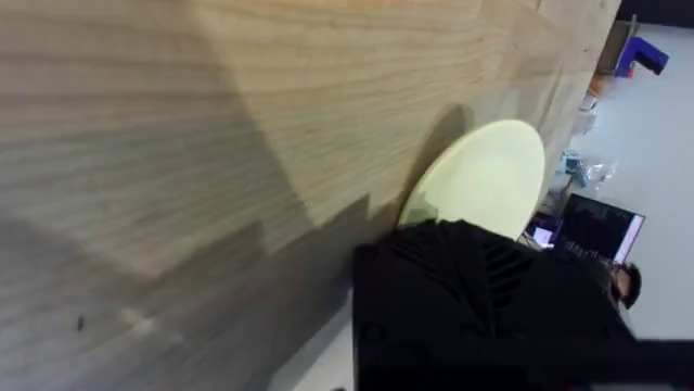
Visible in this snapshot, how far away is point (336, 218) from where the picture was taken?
0.466 feet

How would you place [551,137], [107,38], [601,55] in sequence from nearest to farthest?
[107,38] < [551,137] < [601,55]

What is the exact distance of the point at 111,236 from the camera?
0.240 ft

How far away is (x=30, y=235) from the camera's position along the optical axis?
0.06 meters

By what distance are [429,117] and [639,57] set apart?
7.771ft

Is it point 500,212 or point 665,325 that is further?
point 665,325

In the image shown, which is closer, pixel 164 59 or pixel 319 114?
pixel 164 59

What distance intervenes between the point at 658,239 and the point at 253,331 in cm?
264.4

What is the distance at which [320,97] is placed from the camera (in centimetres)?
11.0

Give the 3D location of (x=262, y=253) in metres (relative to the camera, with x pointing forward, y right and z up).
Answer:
(0.113, -0.023, -0.015)

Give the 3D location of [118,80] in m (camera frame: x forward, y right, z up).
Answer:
(0.065, -0.037, 0.019)

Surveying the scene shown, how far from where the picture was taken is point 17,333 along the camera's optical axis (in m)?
0.07

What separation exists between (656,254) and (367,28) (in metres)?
2.66

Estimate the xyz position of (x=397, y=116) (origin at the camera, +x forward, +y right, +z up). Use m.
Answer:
(0.153, 0.021, 0.032)

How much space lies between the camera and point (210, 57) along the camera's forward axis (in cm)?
7.8

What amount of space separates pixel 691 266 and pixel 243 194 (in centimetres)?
272.9

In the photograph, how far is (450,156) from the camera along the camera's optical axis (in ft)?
0.63

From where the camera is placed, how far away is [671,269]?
2118mm

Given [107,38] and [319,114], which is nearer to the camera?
[107,38]

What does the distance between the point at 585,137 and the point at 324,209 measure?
2.51m

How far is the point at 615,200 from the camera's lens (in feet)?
7.21

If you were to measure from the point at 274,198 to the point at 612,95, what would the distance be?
253.5 centimetres

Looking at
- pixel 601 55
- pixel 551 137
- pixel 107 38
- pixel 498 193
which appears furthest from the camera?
pixel 601 55
